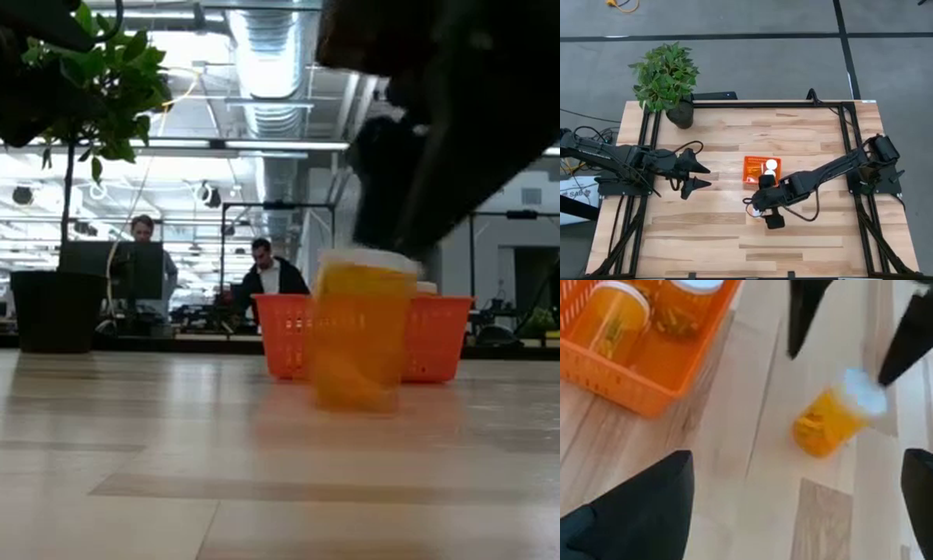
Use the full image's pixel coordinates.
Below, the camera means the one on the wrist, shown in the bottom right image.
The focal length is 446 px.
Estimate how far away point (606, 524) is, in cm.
6.8
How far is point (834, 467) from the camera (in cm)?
36.4
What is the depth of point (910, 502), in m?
0.101
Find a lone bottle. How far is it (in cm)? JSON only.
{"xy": [837, 416], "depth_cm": 32.2}
